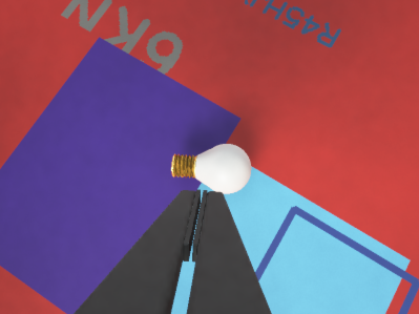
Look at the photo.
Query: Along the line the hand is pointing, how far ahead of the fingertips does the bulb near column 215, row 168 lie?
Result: Looks like 24 mm.
